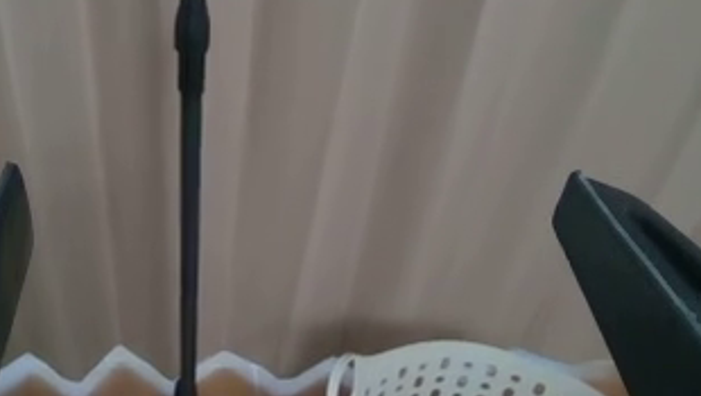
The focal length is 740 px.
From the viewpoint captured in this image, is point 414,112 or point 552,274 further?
point 552,274

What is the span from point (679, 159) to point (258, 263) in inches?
27.31

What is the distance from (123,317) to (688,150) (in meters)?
0.978

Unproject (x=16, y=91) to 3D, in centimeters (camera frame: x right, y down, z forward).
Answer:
(-43.4, -14.0, 91.4)

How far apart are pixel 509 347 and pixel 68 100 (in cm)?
97.9

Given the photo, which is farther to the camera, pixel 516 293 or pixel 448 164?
pixel 516 293

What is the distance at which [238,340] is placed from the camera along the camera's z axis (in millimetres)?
1374

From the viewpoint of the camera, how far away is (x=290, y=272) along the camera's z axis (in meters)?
1.229

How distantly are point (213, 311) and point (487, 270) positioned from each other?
489 millimetres

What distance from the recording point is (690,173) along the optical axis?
128.1cm

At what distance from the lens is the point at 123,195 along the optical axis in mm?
1088

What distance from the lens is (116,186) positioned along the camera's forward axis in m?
1.081

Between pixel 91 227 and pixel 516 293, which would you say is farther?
pixel 516 293

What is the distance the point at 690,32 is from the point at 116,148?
0.815 meters

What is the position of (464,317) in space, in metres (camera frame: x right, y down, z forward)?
(0.208, 0.225, 1.405)

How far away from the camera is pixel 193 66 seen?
706 mm

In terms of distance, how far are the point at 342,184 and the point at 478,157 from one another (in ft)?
0.680

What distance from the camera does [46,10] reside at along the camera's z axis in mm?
869

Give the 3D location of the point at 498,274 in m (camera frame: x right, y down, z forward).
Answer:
(0.258, 0.138, 1.349)

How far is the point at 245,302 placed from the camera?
130.5cm

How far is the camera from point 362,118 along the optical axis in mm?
1070
